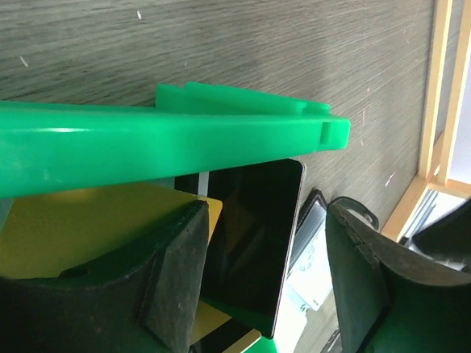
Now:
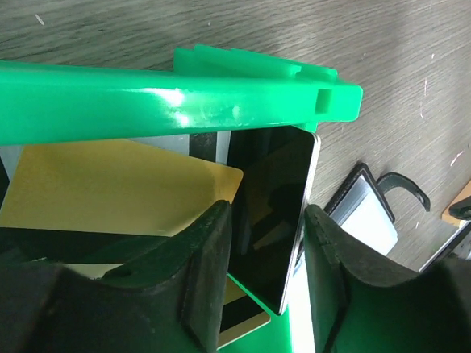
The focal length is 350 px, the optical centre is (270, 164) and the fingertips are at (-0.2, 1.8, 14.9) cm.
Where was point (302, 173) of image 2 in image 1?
[286, 199]
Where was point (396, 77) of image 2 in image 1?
[341, 109]
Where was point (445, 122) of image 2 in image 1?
[380, 147]
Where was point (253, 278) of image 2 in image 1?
[235, 301]
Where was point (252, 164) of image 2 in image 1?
[231, 195]
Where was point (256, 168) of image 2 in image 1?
[234, 198]
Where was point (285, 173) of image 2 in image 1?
[265, 201]
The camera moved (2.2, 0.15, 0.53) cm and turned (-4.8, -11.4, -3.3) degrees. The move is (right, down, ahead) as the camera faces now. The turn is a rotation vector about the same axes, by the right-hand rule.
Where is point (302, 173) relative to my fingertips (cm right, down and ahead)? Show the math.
Match in image 1: (286, 199)
Lens distortion: small
Without the rotation = (286, 199) rotated by (4.8, 11.4, 3.3) degrees = (356, 173)
Disparity in x = 356 - 302 = 54 px
Pixels from centre = 356 - 270 = 86 px
Depth = (focal length × move right - pixels from centre × move ahead) / disparity = (350 × 2.2 - 86 × 0.53) / 54 = (770 - 45.58) / 54 = 724.42 / 54 = 13.4 cm
Right of the camera = (x - centre x) × depth / focal length = (302 - 270) × 13.4 / 350 = 1.2 cm
Down from the camera = (y - centre y) × depth / focal length = (173 - 164) × 13.4 / 350 = 0.3 cm
From the fingertips = (right, down, depth) - fingertips = (1.2, 0.3, 13.4) - (-0.2, 1.8, 14.9) = (1.4, -1.5, -1.5) cm
Between the fingers? no
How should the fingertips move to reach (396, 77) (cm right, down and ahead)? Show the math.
Match in image 1: (341, 109)
Lens distortion: small
Without the rotation = (341, 109) rotated by (4.8, 11.4, 3.3) degrees = (424, 80)
Disparity in x = 424 - 396 = 28 px
Pixels from centre = 424 - 270 = 154 px
Depth = (focal length × move right - pixels from centre × move ahead) / disparity = (350 × 2.2 - 154 × 0.53) / 28 = (770 - 81.62) / 28 = 688.38 / 28 = 24.6 cm
Right of the camera = (x - centre x) × depth / focal length = (396 - 270) × 24.6 / 350 = 8.9 cm
Down from the camera = (y - centre y) × depth / focal length = (77 - 164) × 24.6 / 350 = -6.1 cm
From the fingertips = (right, down, depth) - fingertips = (8.9, -6.1, 24.6) - (-0.2, 1.8, 14.9) = (9.1, -7.9, 9.7) cm
Between the fingers? no
